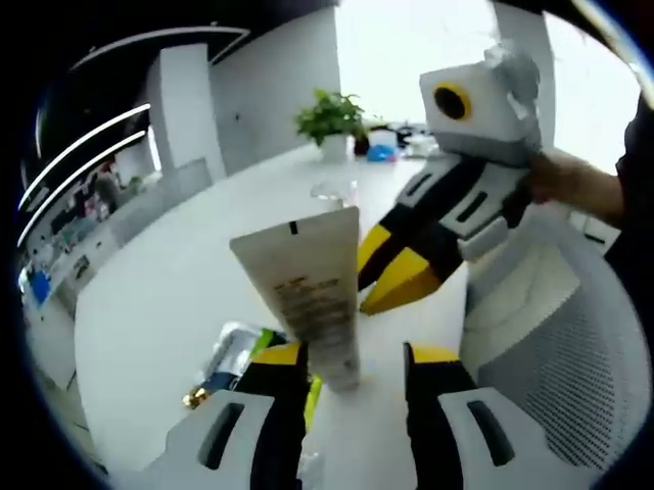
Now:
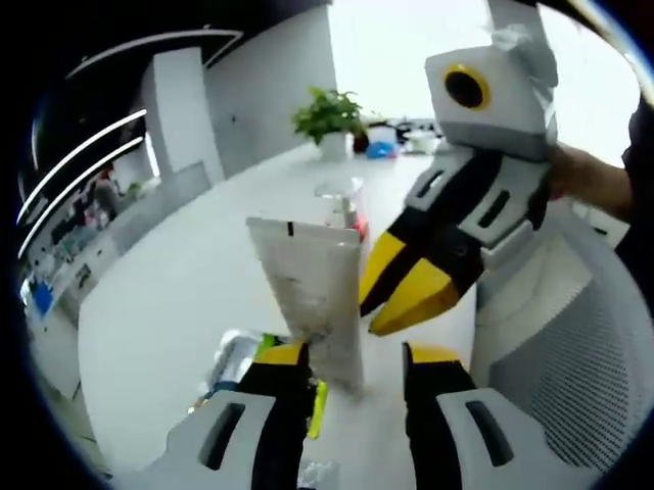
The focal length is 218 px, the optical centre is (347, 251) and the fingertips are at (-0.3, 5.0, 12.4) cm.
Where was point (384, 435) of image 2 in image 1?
[382, 430]
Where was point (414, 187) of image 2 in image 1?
[405, 187]
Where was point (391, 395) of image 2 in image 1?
[389, 392]
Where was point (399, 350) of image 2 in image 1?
[398, 348]
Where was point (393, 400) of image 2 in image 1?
[391, 398]
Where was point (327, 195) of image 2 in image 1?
[323, 196]
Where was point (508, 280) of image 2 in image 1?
[499, 283]
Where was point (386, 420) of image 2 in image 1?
[384, 416]
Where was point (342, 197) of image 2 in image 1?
[337, 198]
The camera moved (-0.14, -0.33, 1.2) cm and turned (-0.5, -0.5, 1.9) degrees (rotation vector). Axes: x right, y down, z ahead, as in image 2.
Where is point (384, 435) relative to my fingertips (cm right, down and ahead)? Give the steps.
Match in image 1: (382, 430)
Lens distortion: too large to triangulate
Estimated depth ≈ 14.6 cm
Right of the camera ≈ 3.4 cm
Down from the camera ≈ 17.1 cm
From the fingertips = (right, down, depth) - fingertips = (3.4, 17.1, 14.6) - (-0.3, 5.0, 12.4) = (3.7, 12.1, 2.2) cm
Between the fingers? no
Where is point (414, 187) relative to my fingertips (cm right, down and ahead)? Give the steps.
Match in image 1: (405, 187)
Lens distortion: small
Corrected for the turn = (405, 187) rotated by (0.5, 0.5, -1.9) degrees = (405, 183)
Parallax in x = 405 - 414 = -9 px, too small to triangulate
Estimated depth ≈ 13.3 cm
Right of the camera ≈ 4.3 cm
Down from the camera ≈ -4.2 cm
From the fingertips = (right, down, depth) - fingertips = (4.3, -4.2, 13.3) - (-0.3, 5.0, 12.4) = (4.6, -9.2, 0.9) cm
Between the fingers? no
